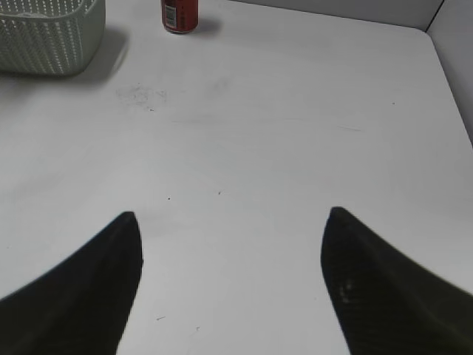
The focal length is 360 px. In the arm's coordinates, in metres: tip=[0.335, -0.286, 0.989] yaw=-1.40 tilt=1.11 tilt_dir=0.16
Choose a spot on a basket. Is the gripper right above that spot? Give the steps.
Basket: at (48, 38)
Spot straight below the gripper: below the picture
Offset right in the picture ≈ -0.199 m
Offset up in the picture ≈ 0.313 m
Picture right, in the arm's axes = (cos(yaw), sin(yaw)) = (cos(-1.40), sin(-1.40)) = (0.170, -0.985)
Picture up, in the arm's axes = (-sin(yaw), cos(yaw)) = (0.985, 0.170)
Move = offset right × picture right + offset up × picture up = -0.199 × (0.170, -0.985) + 0.313 × (0.985, 0.170) = (0.274, 0.249) m
New position = tip + move = (0.335, -0.286) + (0.274, 0.249) = (0.609, -0.037) m
Distance to move = √(0.274² + 0.249²) = 0.370 m
Lined up (within 0.02 m)? 0.370 ≥ 0.02, so no
